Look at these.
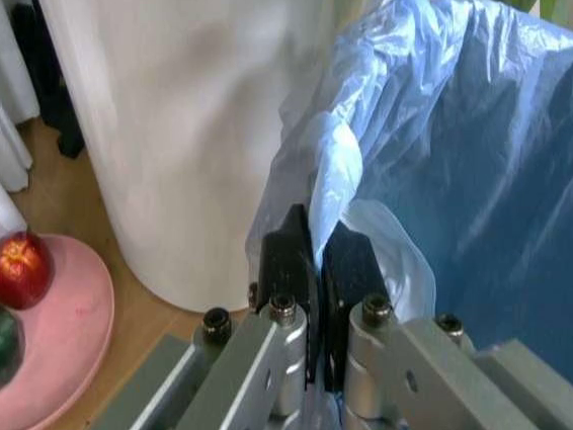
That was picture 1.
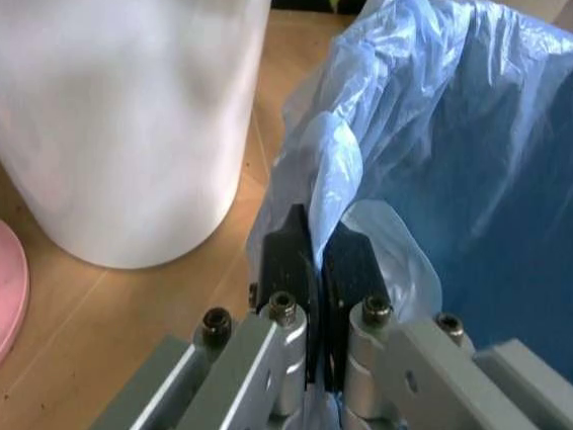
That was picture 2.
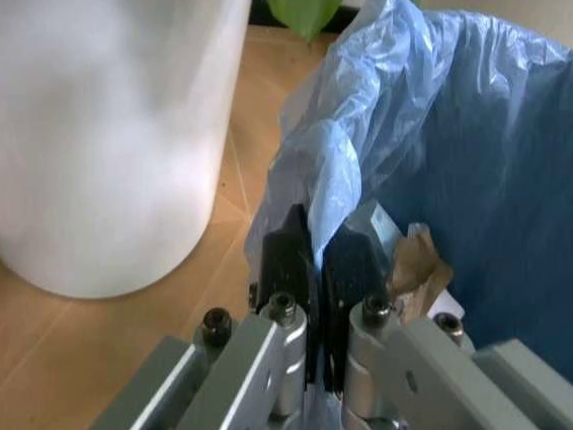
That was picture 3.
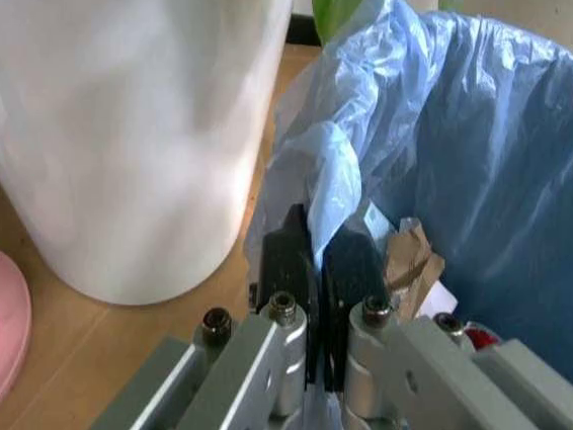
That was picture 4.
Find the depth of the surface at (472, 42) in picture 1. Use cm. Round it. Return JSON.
{"result_cm": 16}
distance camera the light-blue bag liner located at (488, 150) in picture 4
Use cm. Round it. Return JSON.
{"result_cm": 20}
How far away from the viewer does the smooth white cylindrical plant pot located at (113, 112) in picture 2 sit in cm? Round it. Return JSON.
{"result_cm": 30}
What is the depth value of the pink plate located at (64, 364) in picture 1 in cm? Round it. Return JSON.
{"result_cm": 42}
